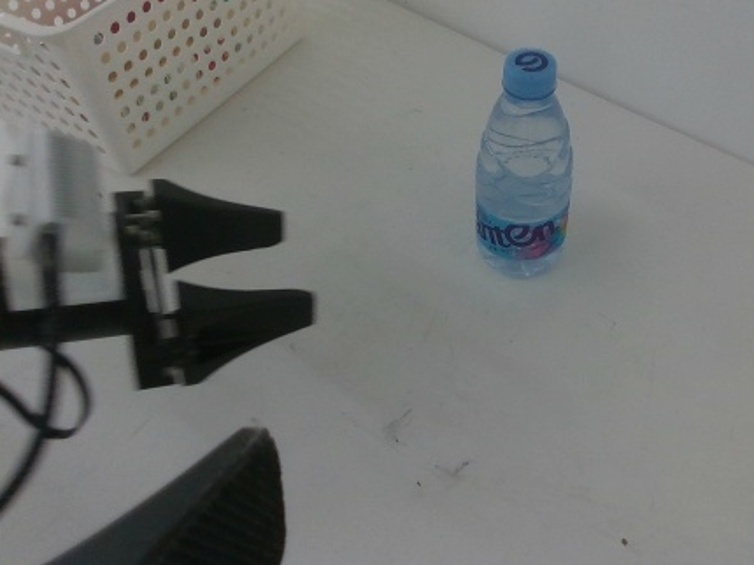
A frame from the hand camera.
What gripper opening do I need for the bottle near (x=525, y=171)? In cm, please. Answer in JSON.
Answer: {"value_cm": 6.1}
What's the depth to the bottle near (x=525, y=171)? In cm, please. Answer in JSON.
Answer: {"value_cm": 49.0}
